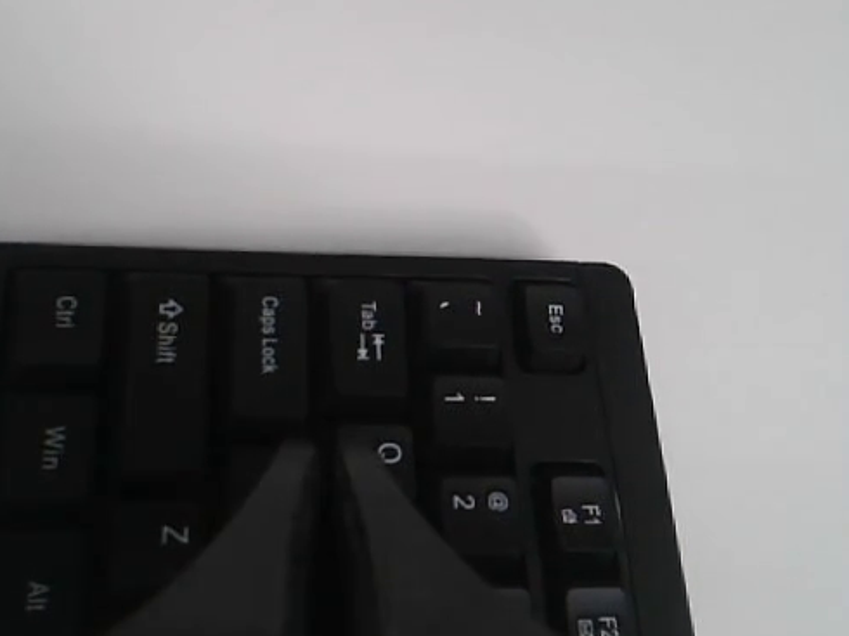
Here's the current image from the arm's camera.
Q1. Robot, how far are your fingertips from the keyboard located at x=104, y=395? (in metres) Just the number.
A1. 0.055

